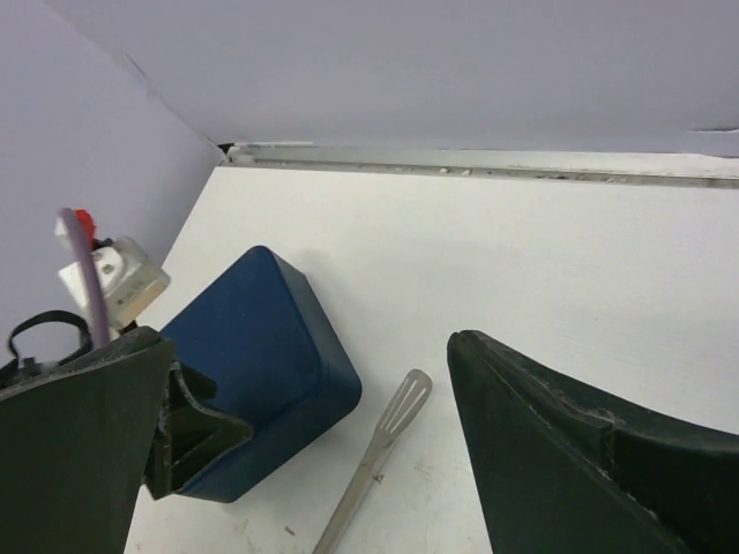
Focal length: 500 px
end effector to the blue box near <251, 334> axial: 17 cm
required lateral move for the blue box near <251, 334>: left
